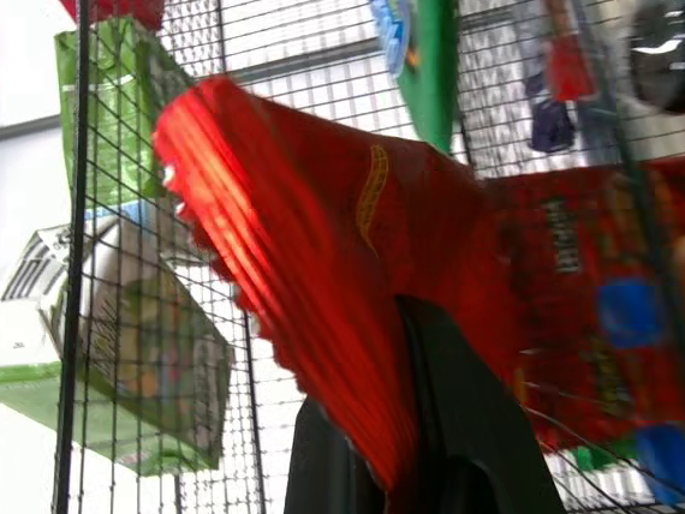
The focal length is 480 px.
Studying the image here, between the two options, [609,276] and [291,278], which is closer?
[291,278]

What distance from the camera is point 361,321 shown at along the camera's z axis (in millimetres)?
62

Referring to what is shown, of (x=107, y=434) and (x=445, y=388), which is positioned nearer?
(x=445, y=388)

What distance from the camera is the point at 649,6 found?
0.216 m

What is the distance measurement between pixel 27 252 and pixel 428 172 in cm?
16.2

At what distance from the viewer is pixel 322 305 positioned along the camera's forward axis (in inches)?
2.39

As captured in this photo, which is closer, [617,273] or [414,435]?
[414,435]

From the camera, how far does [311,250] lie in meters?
0.061

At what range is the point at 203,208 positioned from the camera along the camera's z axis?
2.47 inches

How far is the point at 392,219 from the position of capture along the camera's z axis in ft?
0.350

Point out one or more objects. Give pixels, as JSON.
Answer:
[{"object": "red foil", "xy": [322, 241]}]

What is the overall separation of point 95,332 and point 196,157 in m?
0.127

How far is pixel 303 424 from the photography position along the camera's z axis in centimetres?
6.5

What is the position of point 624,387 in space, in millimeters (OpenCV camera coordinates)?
(139, 64, 230)

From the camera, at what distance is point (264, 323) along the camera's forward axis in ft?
0.198

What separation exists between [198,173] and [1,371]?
0.141m

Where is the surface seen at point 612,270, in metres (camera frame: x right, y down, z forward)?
(0.140, 0.007, 0.243)
